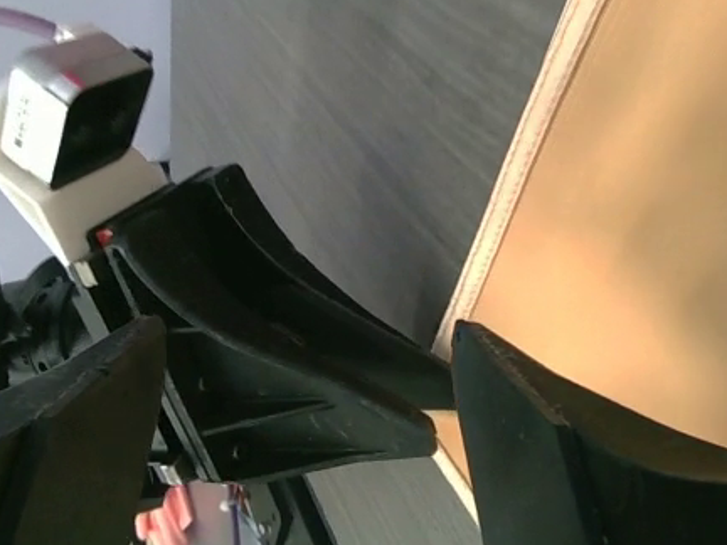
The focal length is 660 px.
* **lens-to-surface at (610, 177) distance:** 7 inches
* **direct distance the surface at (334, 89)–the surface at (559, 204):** 5 inches
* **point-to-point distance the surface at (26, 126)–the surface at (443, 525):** 9 inches
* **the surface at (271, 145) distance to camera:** 14 inches
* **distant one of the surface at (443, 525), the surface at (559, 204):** the surface at (443, 525)
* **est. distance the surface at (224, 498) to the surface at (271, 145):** 15 inches
